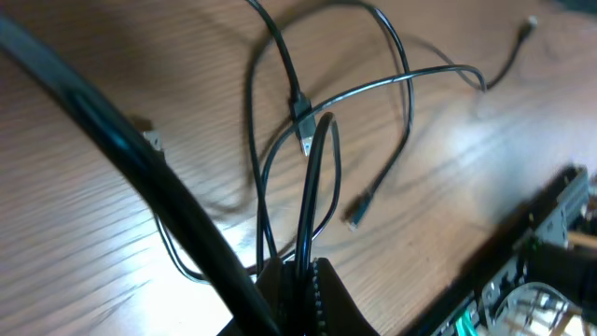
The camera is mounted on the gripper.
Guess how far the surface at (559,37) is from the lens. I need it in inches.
It's roughly 16.2 inches from the lens.
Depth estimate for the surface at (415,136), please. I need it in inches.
It's roughly 11.4 inches from the lens.
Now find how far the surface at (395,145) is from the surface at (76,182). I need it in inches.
Just about 9.4 inches.
